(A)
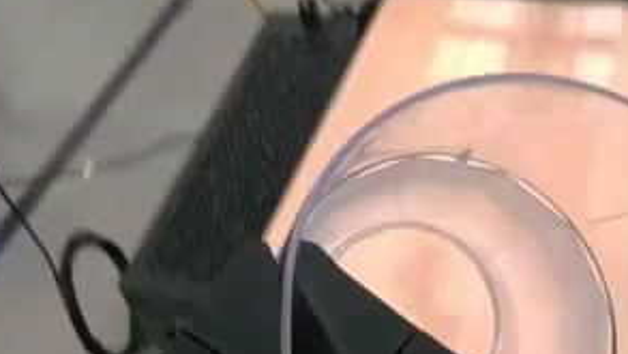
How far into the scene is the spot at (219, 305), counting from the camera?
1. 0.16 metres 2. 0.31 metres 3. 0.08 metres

3

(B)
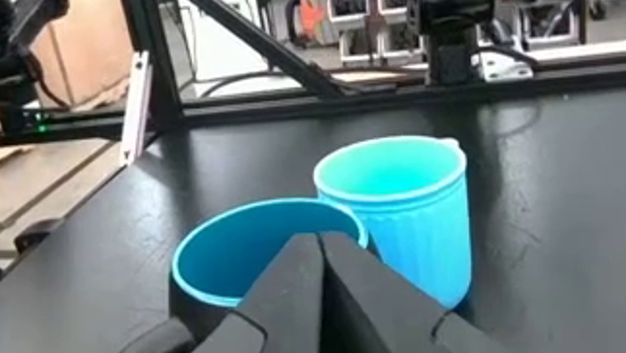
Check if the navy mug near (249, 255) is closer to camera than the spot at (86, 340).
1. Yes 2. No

1

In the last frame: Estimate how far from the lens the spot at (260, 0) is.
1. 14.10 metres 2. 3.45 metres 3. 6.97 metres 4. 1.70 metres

2

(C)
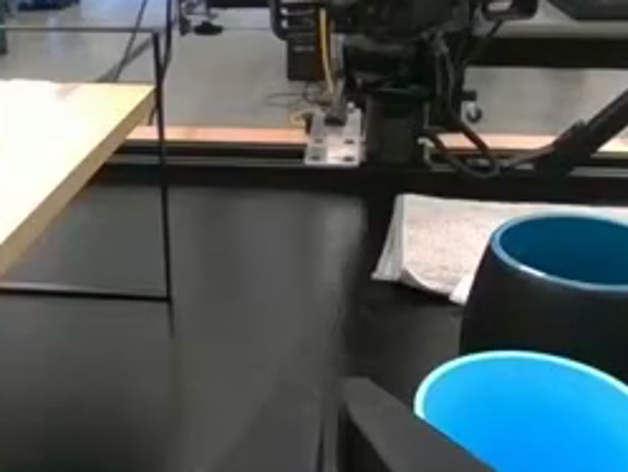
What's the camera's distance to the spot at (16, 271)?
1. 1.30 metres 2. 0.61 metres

2

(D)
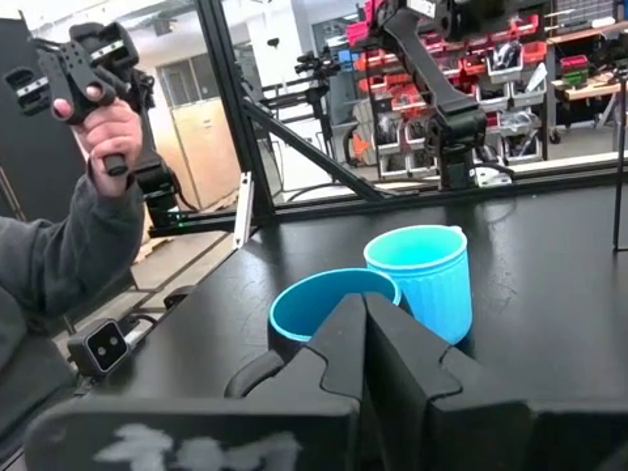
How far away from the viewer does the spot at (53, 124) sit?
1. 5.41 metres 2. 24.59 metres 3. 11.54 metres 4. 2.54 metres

4

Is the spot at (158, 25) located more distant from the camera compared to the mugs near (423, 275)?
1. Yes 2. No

1

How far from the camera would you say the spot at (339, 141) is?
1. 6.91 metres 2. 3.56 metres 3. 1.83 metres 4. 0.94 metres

2

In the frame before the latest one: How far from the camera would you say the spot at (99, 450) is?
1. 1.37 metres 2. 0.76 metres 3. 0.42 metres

3

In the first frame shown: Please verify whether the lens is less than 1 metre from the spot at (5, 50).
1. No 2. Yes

1

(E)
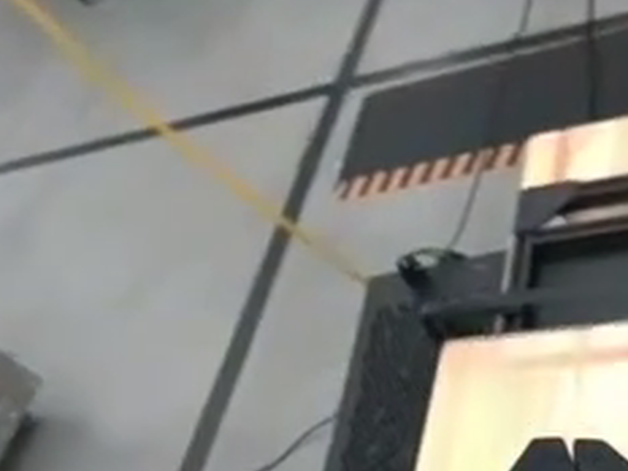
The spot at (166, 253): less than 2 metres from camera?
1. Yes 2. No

2

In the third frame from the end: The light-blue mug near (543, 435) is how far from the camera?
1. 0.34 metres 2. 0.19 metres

1

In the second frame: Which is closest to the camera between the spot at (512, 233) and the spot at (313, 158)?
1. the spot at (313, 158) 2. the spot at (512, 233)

2

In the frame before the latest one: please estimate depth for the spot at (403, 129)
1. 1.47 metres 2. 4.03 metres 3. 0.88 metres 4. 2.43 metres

4

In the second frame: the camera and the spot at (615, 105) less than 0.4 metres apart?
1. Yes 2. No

2

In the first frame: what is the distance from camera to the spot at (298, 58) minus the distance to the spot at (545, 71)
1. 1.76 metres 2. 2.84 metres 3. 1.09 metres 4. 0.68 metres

4

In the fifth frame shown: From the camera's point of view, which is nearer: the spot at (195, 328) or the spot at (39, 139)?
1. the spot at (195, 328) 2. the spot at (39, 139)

1

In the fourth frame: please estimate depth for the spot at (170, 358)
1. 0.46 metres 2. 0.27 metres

1

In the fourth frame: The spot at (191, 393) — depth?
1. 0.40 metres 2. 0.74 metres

1

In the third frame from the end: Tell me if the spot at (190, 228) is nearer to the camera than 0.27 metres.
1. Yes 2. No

2

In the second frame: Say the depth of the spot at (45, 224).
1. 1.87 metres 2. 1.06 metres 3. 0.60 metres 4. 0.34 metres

3

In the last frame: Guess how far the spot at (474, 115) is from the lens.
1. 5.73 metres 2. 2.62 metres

2

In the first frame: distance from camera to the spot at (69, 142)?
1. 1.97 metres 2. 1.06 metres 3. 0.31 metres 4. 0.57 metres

1

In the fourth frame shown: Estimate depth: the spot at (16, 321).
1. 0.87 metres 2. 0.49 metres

2

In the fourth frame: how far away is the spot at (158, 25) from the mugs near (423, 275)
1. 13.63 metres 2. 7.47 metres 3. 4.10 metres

3

